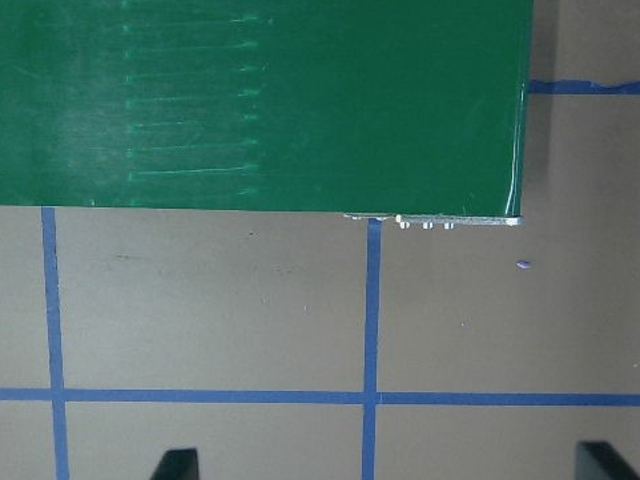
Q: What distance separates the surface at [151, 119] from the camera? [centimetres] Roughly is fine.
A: 39 centimetres.
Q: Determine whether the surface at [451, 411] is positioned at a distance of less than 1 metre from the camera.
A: Yes.
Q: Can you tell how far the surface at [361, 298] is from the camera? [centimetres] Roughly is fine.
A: 47 centimetres.
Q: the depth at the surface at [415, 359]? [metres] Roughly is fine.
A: 0.48 metres.
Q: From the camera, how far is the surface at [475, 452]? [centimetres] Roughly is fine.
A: 49 centimetres.
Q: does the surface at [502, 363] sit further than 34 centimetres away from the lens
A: Yes.
